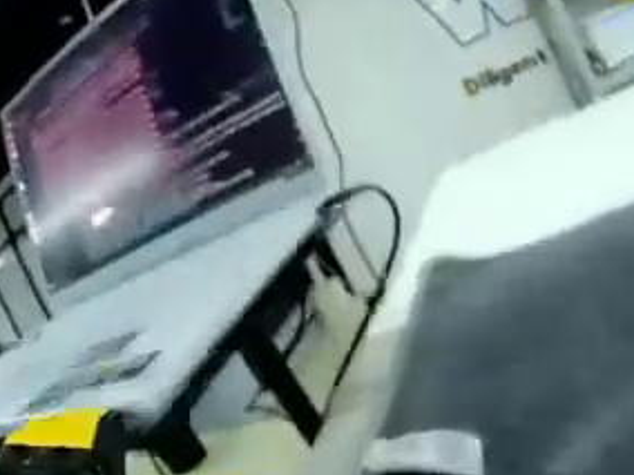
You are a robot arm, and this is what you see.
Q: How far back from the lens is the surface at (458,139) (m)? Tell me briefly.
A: From the viewpoint of this photo, the surface at (458,139) is 2.61 m away.
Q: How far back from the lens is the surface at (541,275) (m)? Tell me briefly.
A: From the viewpoint of this photo, the surface at (541,275) is 0.34 m away.
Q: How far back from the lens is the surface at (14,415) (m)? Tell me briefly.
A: From the viewpoint of this photo, the surface at (14,415) is 0.17 m away.
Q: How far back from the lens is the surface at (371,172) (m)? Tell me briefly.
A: From the viewpoint of this photo, the surface at (371,172) is 2.70 m away.
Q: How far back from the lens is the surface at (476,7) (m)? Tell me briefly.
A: From the viewpoint of this photo, the surface at (476,7) is 2.39 m away.
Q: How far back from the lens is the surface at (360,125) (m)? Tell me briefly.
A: From the viewpoint of this photo, the surface at (360,125) is 2.64 m away.
